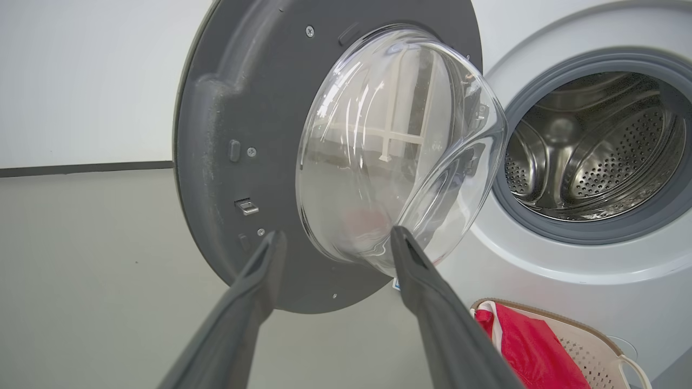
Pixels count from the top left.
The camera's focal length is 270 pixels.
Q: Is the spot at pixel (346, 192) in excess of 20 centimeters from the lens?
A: Yes.
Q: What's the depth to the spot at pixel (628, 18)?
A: 32.9 centimeters.
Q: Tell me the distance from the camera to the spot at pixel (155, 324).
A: 53.7 centimeters.
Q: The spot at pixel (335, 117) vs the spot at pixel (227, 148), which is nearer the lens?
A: The spot at pixel (227, 148).
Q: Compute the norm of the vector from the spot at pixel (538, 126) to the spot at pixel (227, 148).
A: 76.2 centimeters.
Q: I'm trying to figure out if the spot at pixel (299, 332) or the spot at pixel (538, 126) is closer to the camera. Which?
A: The spot at pixel (299, 332).
